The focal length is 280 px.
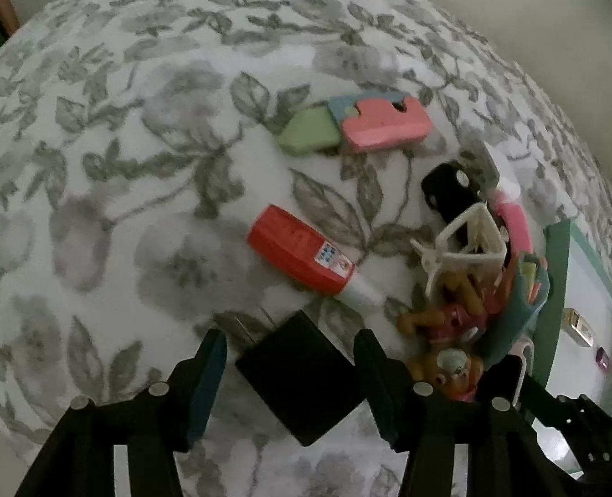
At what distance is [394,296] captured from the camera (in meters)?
0.152

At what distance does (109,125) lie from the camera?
0.143m

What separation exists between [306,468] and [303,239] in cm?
12.7

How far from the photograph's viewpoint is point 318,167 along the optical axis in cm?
16.1

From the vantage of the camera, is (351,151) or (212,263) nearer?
(212,263)

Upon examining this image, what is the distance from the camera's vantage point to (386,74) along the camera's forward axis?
188mm

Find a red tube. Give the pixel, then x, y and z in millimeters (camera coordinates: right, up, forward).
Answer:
(308, 254), at (1, -3, 128)

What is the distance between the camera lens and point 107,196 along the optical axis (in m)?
0.134

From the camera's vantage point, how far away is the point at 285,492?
115 mm

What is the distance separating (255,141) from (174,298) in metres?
0.101

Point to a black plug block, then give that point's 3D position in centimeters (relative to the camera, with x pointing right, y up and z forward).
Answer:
(296, 386), at (-0.3, -5.0, 9.3)

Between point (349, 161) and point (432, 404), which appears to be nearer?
point (432, 404)

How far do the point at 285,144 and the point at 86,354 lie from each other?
16.7 centimetres

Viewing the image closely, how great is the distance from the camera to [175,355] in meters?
0.124

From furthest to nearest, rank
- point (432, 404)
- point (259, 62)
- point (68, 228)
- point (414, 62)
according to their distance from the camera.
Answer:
point (414, 62) → point (259, 62) → point (68, 228) → point (432, 404)

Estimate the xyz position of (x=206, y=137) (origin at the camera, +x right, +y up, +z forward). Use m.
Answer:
(-0.059, 0.068, 0.153)

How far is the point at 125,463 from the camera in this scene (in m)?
0.101

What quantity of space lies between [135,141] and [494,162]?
0.233m

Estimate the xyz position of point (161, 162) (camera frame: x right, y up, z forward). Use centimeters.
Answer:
(-8.4, 5.2, 14.4)
